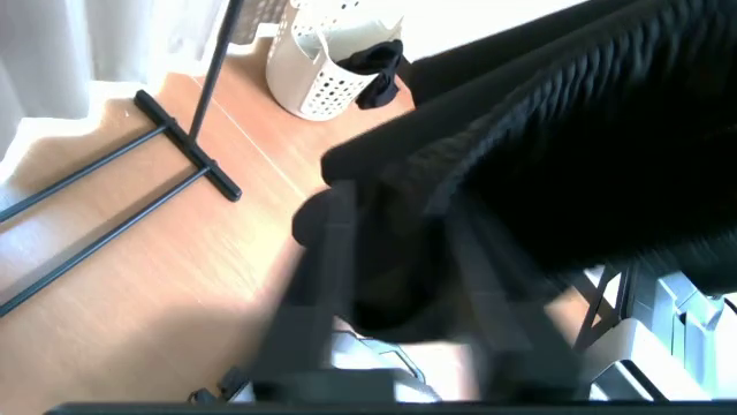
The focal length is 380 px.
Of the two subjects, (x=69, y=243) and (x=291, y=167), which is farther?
(x=291, y=167)

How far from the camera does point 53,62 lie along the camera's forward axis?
750 mm

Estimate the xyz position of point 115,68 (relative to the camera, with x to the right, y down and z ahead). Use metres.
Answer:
(-0.611, -0.341, 0.912)

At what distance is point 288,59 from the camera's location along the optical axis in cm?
112.7

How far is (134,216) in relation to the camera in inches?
36.38

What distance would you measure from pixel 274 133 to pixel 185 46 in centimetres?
34.6

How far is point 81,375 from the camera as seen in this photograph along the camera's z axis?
78.9 centimetres

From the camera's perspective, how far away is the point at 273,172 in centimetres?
117.8

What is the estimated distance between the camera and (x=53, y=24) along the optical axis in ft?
2.222

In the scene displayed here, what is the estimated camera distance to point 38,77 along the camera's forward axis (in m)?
0.761

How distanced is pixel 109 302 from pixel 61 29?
567 mm

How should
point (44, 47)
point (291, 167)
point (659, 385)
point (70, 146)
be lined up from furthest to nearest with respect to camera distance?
point (291, 167), point (70, 146), point (44, 47), point (659, 385)

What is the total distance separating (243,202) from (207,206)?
101 mm

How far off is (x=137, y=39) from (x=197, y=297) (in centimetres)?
63.2

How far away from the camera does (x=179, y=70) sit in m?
1.122

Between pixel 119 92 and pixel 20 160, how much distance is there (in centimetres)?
28.5

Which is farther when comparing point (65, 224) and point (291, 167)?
point (291, 167)

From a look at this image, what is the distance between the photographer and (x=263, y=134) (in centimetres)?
120.7

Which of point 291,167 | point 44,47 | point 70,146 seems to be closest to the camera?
point 44,47

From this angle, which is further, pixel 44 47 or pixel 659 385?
pixel 44 47

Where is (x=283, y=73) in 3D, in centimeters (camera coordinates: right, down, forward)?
(-25.3, -42.0, 116.7)

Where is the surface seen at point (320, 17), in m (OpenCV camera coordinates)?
(-0.140, -0.599, 1.178)

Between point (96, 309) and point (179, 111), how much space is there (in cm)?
57.4
